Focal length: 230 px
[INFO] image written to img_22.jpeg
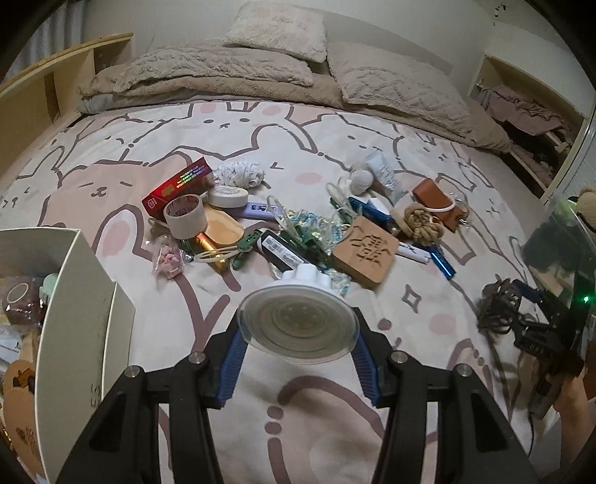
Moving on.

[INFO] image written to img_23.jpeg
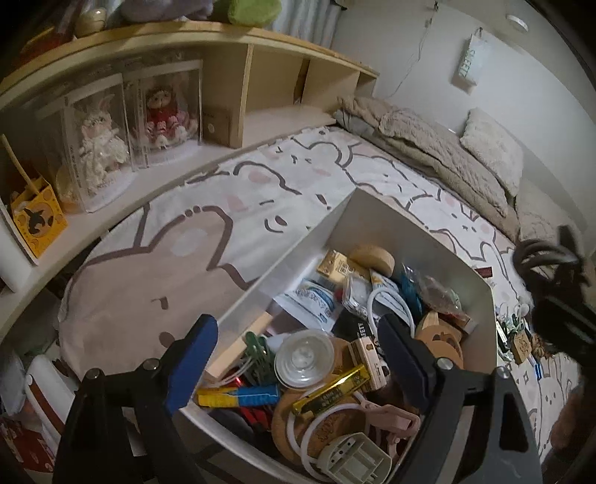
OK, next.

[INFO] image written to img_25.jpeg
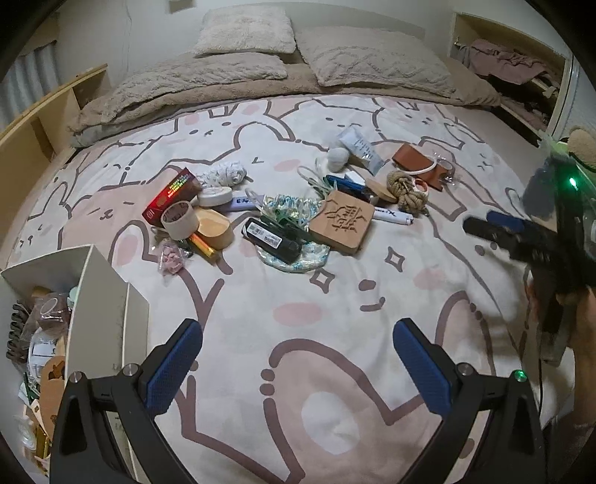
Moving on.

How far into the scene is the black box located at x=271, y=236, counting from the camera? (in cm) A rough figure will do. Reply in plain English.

26 cm or so.

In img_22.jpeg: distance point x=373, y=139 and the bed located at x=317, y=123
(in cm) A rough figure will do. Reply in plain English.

Roughly 15 cm in a straight line.

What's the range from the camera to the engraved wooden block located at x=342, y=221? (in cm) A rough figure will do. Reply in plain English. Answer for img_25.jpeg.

Estimated at 27 cm.

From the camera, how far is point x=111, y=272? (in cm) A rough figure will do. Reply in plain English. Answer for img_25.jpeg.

It's about 17 cm away.

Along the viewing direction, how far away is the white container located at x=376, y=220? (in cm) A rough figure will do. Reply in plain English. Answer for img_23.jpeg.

It's about 30 cm away.

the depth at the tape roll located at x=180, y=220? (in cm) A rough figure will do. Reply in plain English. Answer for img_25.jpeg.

The tape roll located at x=180, y=220 sits about 24 cm away.

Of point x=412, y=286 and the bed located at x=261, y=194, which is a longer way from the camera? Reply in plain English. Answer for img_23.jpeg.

The bed located at x=261, y=194 is deeper.

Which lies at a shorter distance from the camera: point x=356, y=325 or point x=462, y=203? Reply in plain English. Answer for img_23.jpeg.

Point x=356, y=325, I think.

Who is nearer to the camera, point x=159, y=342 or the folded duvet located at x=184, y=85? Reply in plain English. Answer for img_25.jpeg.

Pretty sure it's point x=159, y=342.

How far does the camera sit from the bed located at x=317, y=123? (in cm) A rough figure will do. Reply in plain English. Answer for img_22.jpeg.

Its depth is about 49 cm.

